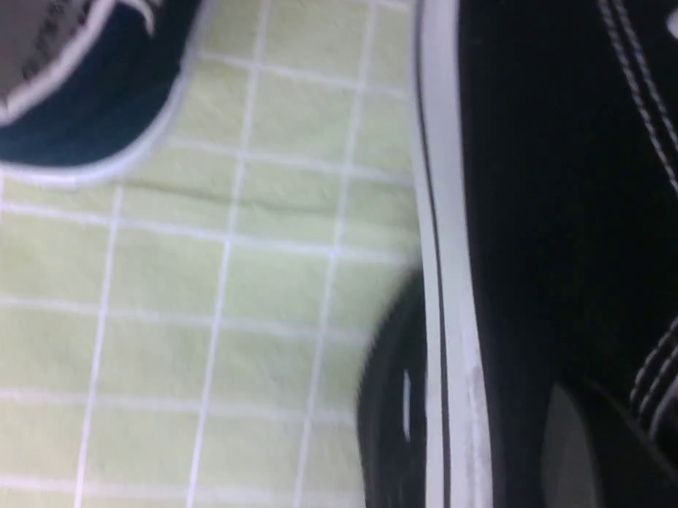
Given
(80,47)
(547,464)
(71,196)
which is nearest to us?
(547,464)

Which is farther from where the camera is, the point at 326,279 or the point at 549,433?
the point at 326,279

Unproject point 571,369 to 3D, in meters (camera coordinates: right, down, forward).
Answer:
(0.049, 0.024, 0.138)

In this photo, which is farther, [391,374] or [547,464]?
[391,374]

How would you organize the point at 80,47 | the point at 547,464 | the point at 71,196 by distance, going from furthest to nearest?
the point at 71,196
the point at 80,47
the point at 547,464

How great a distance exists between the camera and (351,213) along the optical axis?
0.306 metres

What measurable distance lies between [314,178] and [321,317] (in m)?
0.064

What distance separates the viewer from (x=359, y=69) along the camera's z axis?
30.4cm

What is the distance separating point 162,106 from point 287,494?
19.5cm

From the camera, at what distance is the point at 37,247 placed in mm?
283

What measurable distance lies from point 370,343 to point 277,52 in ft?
0.457

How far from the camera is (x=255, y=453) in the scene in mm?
302

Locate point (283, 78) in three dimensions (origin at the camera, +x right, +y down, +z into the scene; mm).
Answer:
(-25, -79, 298)

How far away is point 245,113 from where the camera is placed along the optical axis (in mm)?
296

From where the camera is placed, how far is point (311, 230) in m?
0.303

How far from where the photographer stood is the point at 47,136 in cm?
17.4

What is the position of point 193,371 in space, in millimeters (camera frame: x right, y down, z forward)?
(-65, 53, 296)

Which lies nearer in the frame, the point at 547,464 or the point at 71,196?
the point at 547,464

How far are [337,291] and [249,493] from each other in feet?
0.331

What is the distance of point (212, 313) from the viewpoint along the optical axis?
29.6cm

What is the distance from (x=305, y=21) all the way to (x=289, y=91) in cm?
3.2

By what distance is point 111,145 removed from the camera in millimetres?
185

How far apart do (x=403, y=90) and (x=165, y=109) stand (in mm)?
146
